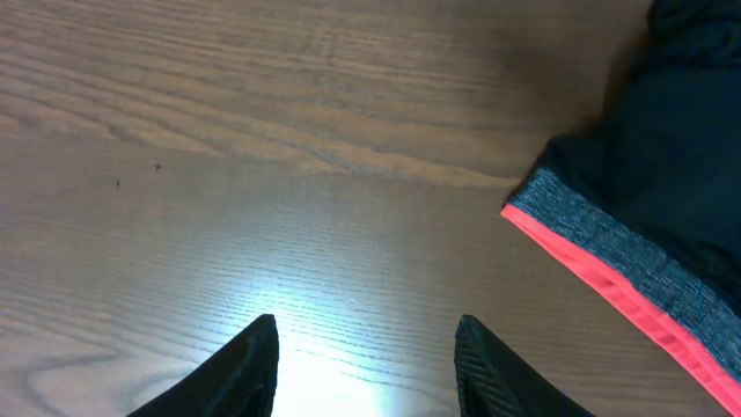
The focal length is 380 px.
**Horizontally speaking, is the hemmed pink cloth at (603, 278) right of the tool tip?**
yes

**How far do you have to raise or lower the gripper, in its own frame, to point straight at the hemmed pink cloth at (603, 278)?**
You'd move 0.097 meters down.

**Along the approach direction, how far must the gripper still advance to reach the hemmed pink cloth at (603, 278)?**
I'd say 0.166 meters.

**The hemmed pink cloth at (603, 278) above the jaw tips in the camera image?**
Yes.

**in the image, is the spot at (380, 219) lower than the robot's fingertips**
No.

